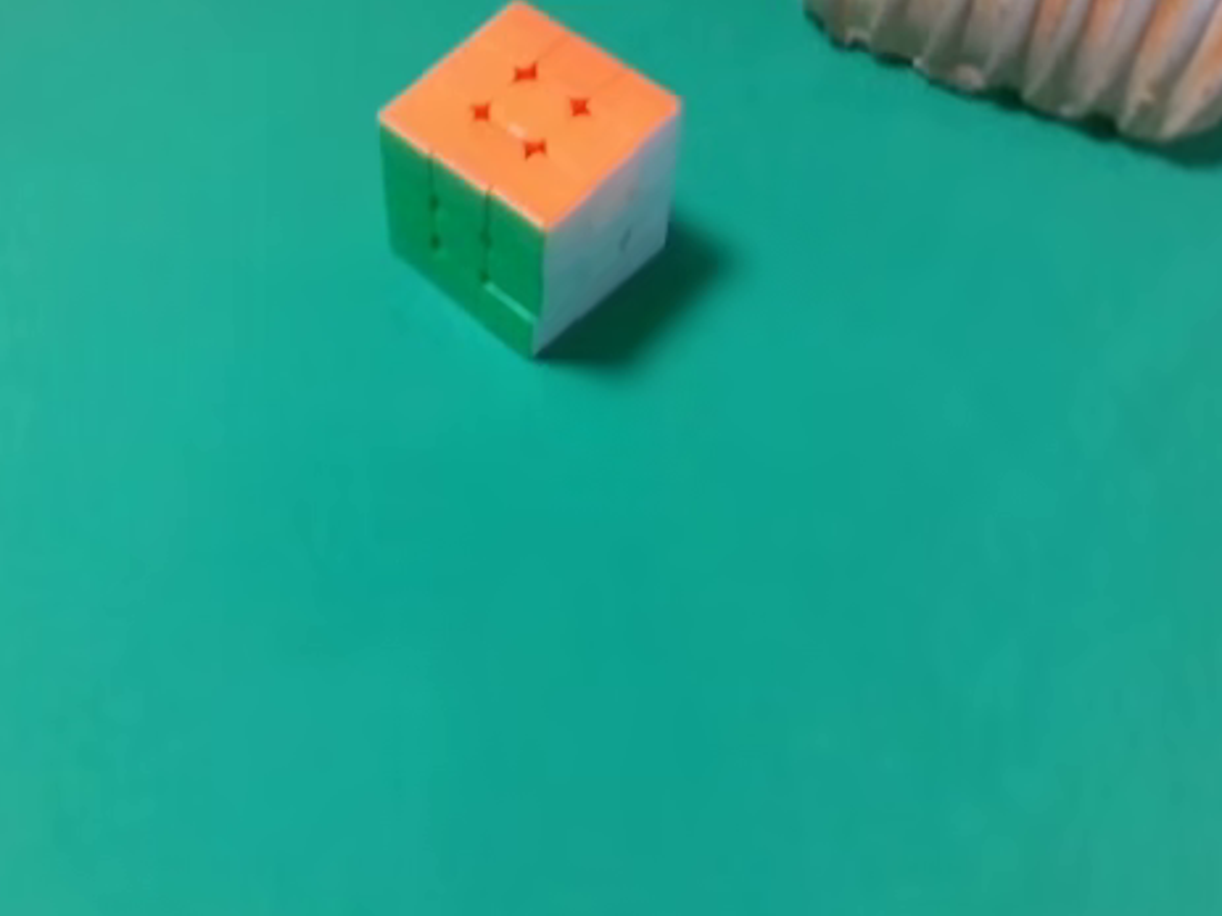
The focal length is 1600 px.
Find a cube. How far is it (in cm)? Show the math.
Pixel: (526, 170)
Edges: (418, 269), (642, 76)
Span in the image = √((642 - 418)² + (269 - 76)²) = 296 px
Real span ≈ 8.0 cm
Depth = focal length × real span / span in the image = 1600 × 8.0 / 296 = 43.2 cm
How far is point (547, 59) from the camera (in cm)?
41.6
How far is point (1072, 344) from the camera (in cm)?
44.6
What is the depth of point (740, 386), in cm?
43.5
